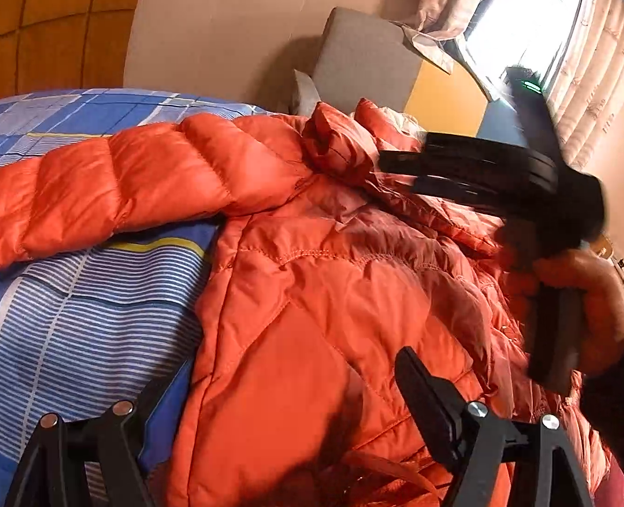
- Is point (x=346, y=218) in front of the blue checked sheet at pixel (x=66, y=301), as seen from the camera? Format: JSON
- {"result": false}
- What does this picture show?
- It shows a puffer jacket lying on a bed while a hand holds a black device above it.
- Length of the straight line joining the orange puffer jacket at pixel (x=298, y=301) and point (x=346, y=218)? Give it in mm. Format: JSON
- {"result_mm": 95}
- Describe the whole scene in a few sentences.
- An orange-red puffer jacket lies on a bed covered with a blue checked and striped sheet. On the right, a hand holds a black gripper-like device over the jacket, and the black jaws of another gripper show along the bottom edge. Behind the bed are a grey cushioned object, a plain wall and a bright window with pale curtains.
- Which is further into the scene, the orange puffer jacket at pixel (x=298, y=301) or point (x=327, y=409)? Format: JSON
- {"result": "orange puffer jacket at pixel (x=298, y=301)"}
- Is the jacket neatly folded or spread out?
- Spread out
